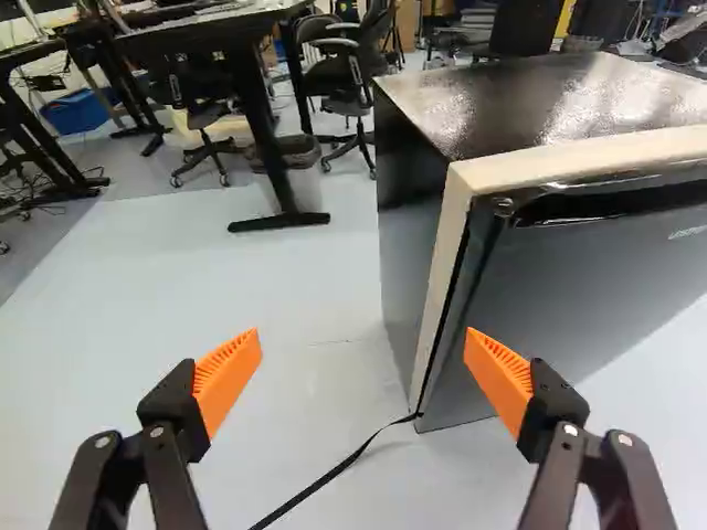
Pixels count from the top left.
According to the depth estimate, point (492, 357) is 147 millimetres from the camera.
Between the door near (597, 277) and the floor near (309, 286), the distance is 1031 millimetres.
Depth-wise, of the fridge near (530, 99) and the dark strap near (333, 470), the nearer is the fridge.
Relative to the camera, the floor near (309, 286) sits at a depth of 1184 millimetres.
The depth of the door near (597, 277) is 282 millimetres.
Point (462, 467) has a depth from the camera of 723 millimetres.
